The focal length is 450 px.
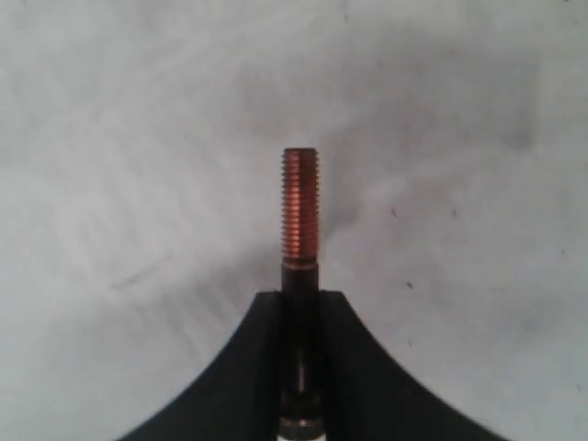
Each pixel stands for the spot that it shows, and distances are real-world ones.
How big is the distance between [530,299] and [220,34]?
14.1 centimetres

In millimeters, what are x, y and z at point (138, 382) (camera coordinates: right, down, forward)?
(-55, 64, 161)

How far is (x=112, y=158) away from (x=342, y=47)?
7.7 centimetres

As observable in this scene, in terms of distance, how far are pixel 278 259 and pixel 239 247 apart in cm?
1.4

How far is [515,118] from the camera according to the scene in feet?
0.479

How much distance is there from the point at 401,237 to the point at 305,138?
0.048m

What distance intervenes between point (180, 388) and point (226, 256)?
0.053 m

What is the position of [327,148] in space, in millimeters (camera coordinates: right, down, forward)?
(10, -17, 143)

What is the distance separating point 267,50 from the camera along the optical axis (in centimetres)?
13.4

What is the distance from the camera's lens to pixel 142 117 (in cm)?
13.6

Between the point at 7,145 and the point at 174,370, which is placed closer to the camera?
the point at 7,145

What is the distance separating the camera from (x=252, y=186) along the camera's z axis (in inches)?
5.69

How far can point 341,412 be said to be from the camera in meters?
0.076

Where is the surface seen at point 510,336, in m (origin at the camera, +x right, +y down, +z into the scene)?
(0.081, 0.051, 0.171)

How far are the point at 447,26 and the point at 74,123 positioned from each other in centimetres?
11.4

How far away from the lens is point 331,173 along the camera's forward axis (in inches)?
5.73

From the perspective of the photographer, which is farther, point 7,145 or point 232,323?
point 232,323

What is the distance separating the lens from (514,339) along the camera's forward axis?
0.172m

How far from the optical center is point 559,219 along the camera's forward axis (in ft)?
0.518

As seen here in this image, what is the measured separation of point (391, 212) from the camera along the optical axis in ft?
0.497
